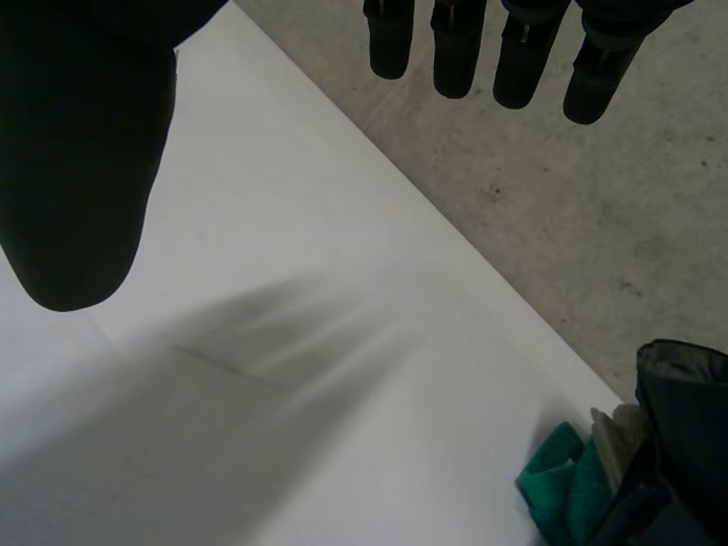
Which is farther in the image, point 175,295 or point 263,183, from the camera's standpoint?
point 263,183

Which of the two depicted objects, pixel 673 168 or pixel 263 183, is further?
pixel 673 168

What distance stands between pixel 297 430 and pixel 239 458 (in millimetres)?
35

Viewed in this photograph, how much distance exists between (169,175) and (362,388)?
7.03 inches

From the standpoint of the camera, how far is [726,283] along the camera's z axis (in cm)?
55.0

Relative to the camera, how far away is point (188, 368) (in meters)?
0.209

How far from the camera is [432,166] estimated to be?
677 mm

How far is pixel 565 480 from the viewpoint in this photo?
30.8 centimetres

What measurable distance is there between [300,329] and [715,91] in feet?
1.795

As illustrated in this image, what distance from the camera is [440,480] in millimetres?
266

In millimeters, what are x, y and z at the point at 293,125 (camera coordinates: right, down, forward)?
(-76, -160, 513)

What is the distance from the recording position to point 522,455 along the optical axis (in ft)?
1.124

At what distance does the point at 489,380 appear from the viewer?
1.292 ft

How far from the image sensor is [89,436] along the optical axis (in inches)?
6.43

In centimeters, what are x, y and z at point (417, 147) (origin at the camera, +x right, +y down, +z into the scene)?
(7.7, -18.1, 68.1)

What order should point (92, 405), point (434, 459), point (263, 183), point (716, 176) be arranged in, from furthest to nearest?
point (716, 176)
point (263, 183)
point (434, 459)
point (92, 405)

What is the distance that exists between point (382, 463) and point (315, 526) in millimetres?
59
